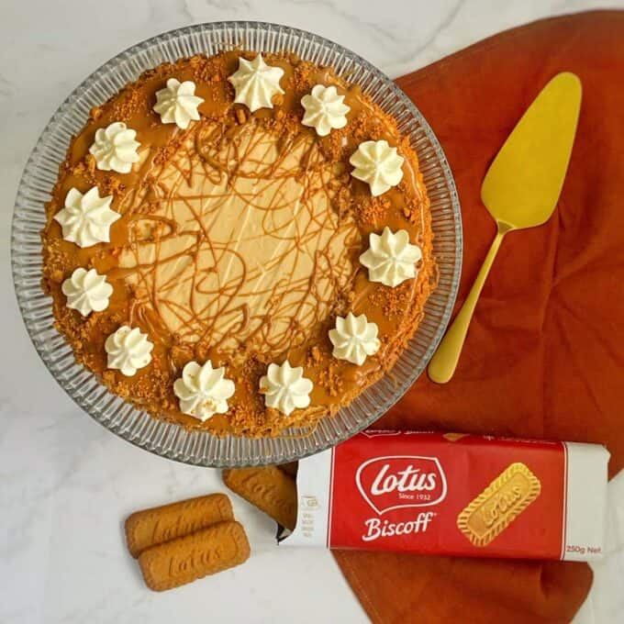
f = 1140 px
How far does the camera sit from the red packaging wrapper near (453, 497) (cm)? Depth: 67.8 centimetres.
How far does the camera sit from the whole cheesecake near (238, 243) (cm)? Depth: 60.7 centimetres.
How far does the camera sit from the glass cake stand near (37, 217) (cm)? Depth: 64.4 centimetres.
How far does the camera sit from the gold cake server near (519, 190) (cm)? Depth: 69.2 centimetres.
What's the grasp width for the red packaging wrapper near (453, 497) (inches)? My estimate is 2.8 inches.
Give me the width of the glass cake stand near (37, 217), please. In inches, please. About 9.9 inches, judging by the image.
